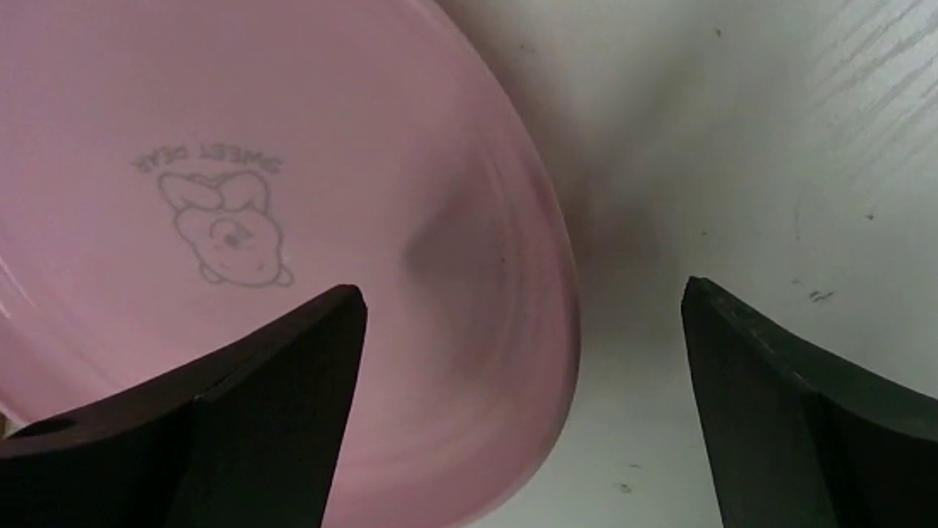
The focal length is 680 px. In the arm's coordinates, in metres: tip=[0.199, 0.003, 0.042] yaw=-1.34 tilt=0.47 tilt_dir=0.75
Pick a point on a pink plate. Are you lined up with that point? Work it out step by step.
Pink plate: pixel (245, 121)
Going straight down, the gripper lands at: (544, 251)
Gap right in the picture ≈ -0.076 m
Gap up in the picture ≈ 0.029 m
Picture right, in the arm's axes = (cos(yaw), sin(yaw)) = (cos(-1.34), sin(-1.34)) = (0.229, -0.973)
Picture up, in the arm's axes = (-sin(yaw), cos(yaw)) = (0.973, 0.229)
Move = gap right · picture right + gap up · picture up = -0.076 · (0.229, -0.973) + 0.029 · (0.973, 0.229) = (0.011, 0.081) m
Target = tip + move = (0.199, 0.003) + (0.011, 0.081) = (0.210, 0.084) m
Length of the move = √(0.011² + 0.081²) = 0.082 m
Lined up (within 0.02 m)? 0.082 ≥ 0.02, so no
